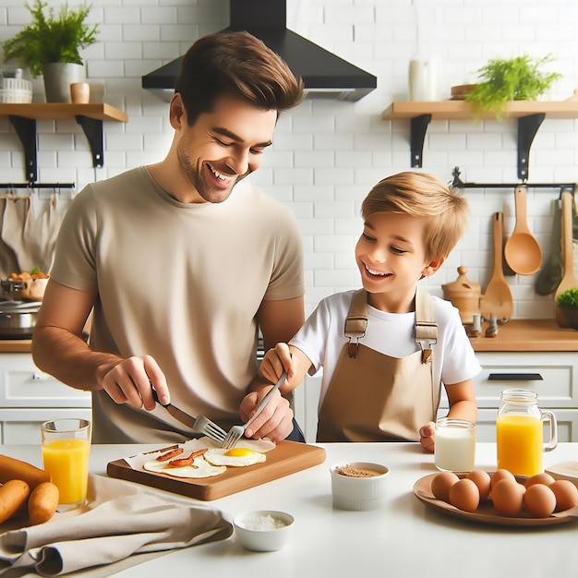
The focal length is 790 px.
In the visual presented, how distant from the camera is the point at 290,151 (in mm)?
3945

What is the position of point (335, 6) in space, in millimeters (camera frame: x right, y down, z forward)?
(231, -1399, 3889)

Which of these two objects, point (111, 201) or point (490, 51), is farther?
point (490, 51)

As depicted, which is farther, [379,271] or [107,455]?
[379,271]

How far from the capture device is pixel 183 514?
1.25 meters

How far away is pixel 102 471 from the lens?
160cm

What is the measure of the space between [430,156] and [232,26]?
1187 millimetres

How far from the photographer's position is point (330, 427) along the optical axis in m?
2.07

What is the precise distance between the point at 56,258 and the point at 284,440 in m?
0.78

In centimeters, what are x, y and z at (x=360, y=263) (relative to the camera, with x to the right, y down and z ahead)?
(19, -7, 205)

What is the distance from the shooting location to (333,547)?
1205mm

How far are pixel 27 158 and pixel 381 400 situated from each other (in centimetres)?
264

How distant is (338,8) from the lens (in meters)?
3.89

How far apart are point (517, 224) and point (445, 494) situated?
9.25ft

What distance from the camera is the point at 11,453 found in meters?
1.74

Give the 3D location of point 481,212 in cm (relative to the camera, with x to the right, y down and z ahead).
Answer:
(98, -39, 399)

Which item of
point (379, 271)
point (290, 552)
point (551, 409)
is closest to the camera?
point (290, 552)

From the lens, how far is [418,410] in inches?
79.5

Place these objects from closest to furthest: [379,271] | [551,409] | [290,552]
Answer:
[290,552]
[379,271]
[551,409]

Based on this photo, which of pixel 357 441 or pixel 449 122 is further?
pixel 449 122

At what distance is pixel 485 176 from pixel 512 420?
2587mm

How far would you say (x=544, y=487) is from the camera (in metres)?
1.29

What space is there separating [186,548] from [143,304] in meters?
0.92
